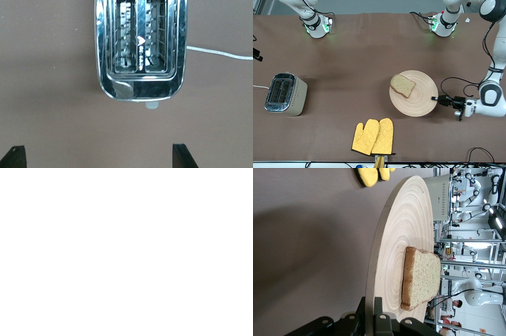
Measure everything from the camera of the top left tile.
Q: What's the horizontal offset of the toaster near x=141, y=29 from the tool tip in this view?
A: right by 2.2 inches
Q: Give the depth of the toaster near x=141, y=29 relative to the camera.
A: 16.4 inches
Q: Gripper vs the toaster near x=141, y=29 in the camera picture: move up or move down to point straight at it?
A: up
